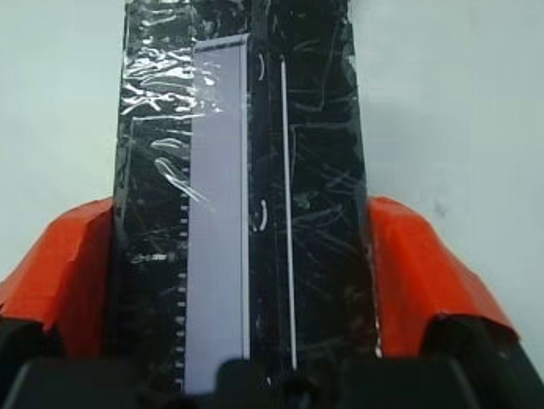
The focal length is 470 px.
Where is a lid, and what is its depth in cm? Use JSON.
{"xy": [238, 142], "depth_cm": 11.3}
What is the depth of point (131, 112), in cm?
11.8
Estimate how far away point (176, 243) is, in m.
0.107
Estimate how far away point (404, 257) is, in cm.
9.5
